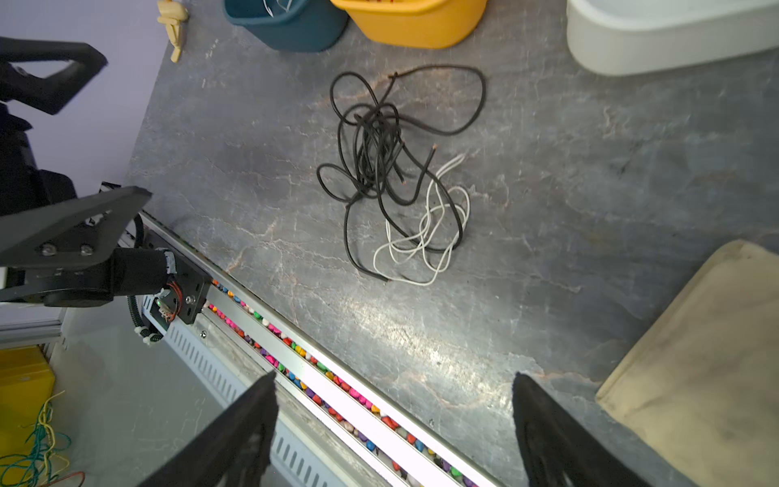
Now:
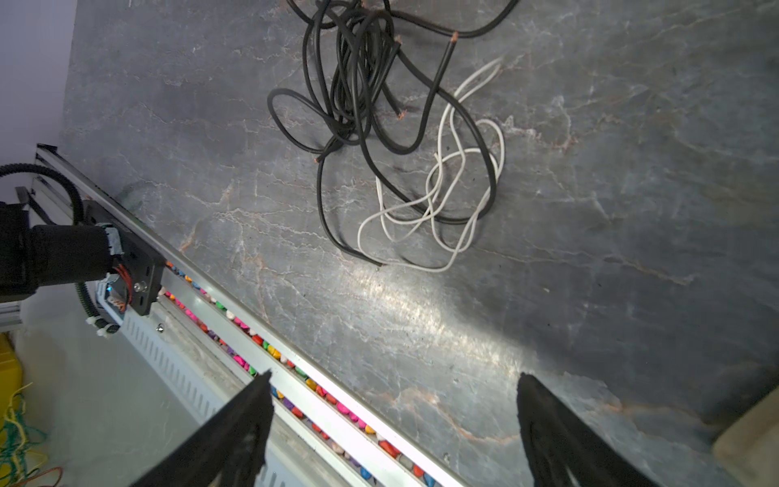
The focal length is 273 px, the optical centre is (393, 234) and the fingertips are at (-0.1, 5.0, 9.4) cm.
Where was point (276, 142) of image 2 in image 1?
[313, 192]
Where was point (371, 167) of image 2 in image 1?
[383, 213]
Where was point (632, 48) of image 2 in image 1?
[541, 151]
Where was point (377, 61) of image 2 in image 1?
[389, 145]
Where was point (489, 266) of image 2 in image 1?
[460, 281]
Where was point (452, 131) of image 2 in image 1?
[437, 192]
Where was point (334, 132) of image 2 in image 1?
[359, 189]
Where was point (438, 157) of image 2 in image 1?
[427, 208]
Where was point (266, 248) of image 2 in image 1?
[301, 269]
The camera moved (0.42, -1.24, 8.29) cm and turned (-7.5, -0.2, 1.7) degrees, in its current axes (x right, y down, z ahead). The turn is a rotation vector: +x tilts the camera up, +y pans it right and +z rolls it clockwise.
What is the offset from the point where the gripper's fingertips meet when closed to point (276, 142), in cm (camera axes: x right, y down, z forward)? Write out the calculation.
In image 1: (313, 192)
Lens distortion: small
Corrected for the turn = (313, 192) rotated by (7.5, 0.2, -1.7) degrees = (310, 157)
Disparity in x = 310 − 276 = 34 px
Pixels from centre = 310 − 393 = -83 px
Depth = (focal length × move right − pixels from centre × move ahead) ÷ disparity = (273 × 0.42 − (-83) × 8.29) ÷ 34 = (114.66 − (-688.07)) ÷ 34 = 802.73 ÷ 34 = 23.6 cm
Right of the camera ≈ -10.2 cm
Down from the camera ≈ -7.5 cm
From the fingertips = (right, down, depth) − fingertips = (-10.2, -7.5, 23.6) − (-0.1, 5.0, 9.4) = (-10.1, -12.5, 14.2) cm
Would closing now pinch that exact spot? no
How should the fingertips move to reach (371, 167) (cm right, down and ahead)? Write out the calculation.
In image 1: (383, 213)
Lens distortion: small, but non-square pixels can throw off triangulation
Estimated depth ≈ 18.2 cm
Right of the camera ≈ -1.5 cm
Down from the camera ≈ -4.2 cm
From the fingertips = (right, down, depth) − fingertips = (-1.5, -4.2, 18.2) − (-0.1, 5.0, 9.4) = (-1.4, -9.2, 8.8) cm
Would closing now pinch that exact spot? no
